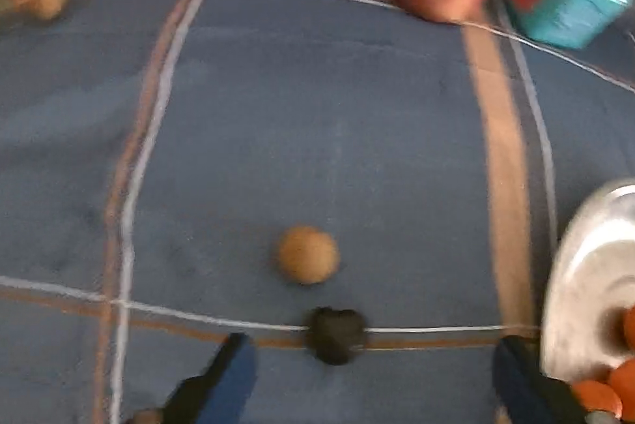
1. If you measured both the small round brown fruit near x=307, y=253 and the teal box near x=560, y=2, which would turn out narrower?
small round brown fruit
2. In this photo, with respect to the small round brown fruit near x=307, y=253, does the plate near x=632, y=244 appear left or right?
right
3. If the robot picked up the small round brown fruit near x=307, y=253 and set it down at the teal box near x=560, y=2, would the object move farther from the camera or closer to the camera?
farther
